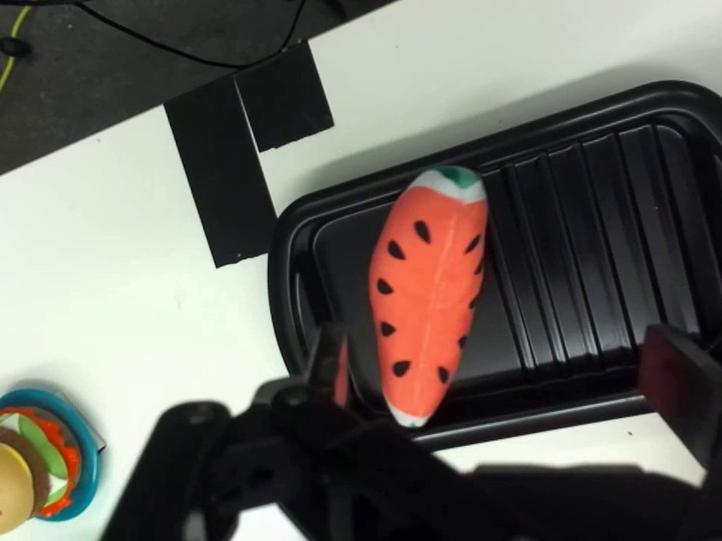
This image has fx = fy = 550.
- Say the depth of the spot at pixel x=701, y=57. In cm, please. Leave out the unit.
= 26.4
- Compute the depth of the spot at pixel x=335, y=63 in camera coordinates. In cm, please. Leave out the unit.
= 31.6
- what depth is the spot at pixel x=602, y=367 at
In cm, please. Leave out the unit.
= 29.6
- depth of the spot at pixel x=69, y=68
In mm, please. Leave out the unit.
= 1304
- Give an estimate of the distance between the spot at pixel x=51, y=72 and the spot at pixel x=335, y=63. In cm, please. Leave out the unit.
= 127.3
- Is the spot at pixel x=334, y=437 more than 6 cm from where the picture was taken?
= Yes
